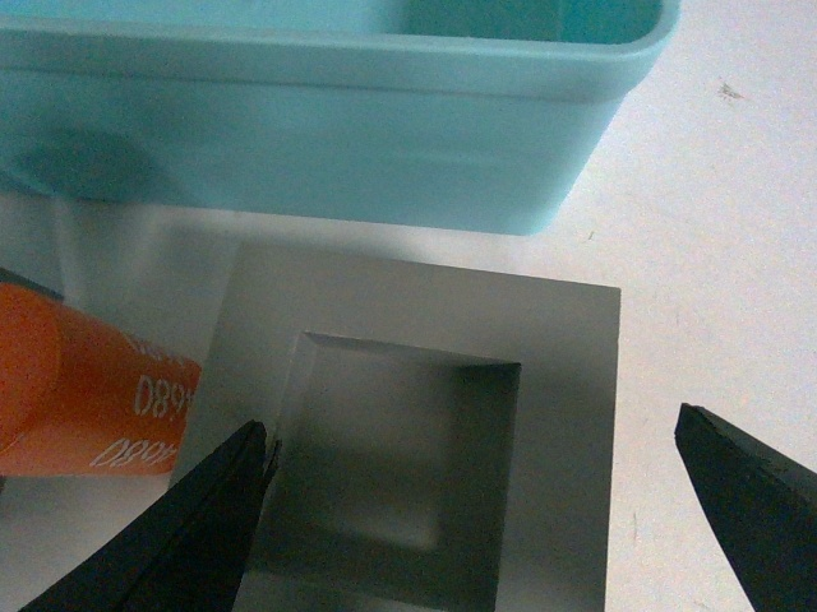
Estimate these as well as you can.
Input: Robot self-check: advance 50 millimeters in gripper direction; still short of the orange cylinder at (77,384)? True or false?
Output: False.
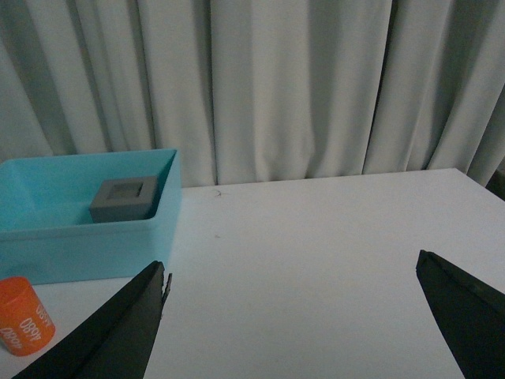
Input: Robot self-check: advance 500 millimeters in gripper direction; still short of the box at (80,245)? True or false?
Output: False.
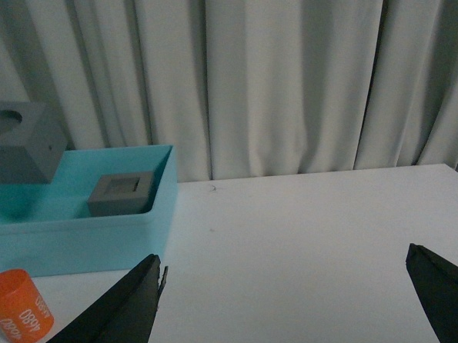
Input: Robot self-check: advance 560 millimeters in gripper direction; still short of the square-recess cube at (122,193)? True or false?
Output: False.
